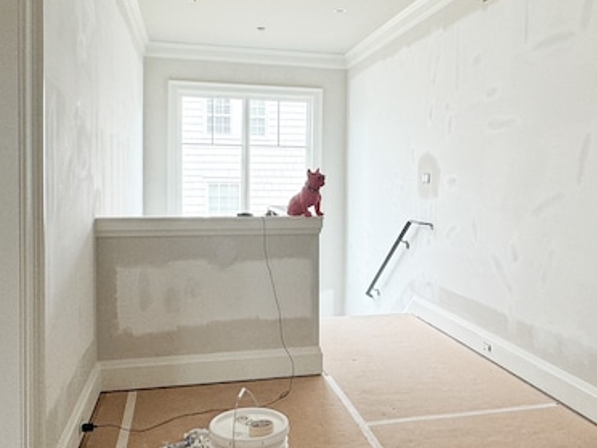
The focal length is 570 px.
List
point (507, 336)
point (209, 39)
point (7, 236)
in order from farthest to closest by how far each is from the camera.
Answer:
point (209, 39)
point (507, 336)
point (7, 236)

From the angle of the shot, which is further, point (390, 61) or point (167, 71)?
point (167, 71)

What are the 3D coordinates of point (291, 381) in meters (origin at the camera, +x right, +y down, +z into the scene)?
(-0.04, 0.98, 3.65)

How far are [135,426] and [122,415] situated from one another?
7.2 inches

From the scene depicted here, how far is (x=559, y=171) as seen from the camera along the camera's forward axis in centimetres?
320

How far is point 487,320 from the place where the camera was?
403 cm

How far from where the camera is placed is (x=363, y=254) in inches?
279

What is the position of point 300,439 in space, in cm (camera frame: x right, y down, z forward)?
(2, 105, 286)

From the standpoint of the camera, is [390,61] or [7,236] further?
[390,61]

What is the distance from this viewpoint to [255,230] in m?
3.63

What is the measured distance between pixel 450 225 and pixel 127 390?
2.70 meters

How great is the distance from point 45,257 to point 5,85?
2.04 feet

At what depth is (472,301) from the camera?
4.24m

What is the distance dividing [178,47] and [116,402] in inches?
203

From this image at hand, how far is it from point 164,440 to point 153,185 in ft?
16.7

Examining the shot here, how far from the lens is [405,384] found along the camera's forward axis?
3579 millimetres

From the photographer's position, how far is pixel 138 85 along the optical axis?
22.3 feet

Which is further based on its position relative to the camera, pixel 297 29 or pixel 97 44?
pixel 297 29

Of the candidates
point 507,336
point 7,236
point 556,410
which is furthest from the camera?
point 507,336

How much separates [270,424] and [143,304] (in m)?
1.63

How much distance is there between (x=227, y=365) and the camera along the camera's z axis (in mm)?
3645

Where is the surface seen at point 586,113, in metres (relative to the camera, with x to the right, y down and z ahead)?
(1.57, -0.60, 2.97)

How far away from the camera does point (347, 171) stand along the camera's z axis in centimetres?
778
